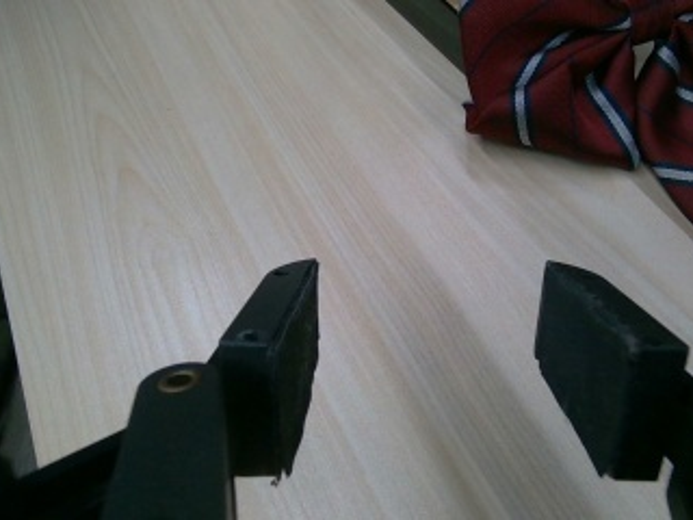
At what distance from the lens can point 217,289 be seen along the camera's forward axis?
198mm

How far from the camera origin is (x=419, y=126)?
0.681 ft

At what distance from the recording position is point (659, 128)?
0.548 feet

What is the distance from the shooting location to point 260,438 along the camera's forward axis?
74 mm

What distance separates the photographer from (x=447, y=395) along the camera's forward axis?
16.0 centimetres

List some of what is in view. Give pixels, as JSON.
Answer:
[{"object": "striped tie", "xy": [639, 83]}]

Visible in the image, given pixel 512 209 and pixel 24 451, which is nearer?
pixel 512 209

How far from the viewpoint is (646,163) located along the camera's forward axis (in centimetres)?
17.6

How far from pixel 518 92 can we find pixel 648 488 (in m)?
0.14

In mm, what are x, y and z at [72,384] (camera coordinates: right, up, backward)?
(-109, -50, -196)

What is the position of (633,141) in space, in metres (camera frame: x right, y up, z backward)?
(0.108, 0.044, -0.168)

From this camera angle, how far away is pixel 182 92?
0.822 feet

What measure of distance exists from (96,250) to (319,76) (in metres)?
0.13

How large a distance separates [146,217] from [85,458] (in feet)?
0.56

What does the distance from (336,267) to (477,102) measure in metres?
0.09

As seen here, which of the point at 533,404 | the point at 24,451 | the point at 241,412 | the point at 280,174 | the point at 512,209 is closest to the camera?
the point at 241,412

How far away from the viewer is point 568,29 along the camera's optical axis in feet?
0.54

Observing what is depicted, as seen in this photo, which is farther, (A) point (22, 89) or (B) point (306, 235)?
(A) point (22, 89)
